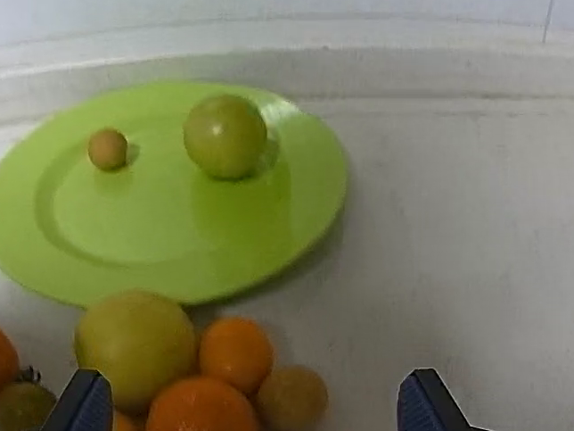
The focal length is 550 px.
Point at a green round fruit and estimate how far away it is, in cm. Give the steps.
Pixel: (225, 133)
Edge pixels: (184, 121), (262, 150)
Apparent size = √((262 - 184)² + (150 - 121)²) = 83 px
Physical size ≈ 4.9 cm
Distance from the camera = focal length · physical size / apparent size = 550 · 4.9 / 83 = 32.5 cm
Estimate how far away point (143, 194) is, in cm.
32.4
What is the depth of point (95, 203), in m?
0.318
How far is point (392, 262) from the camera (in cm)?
28.2
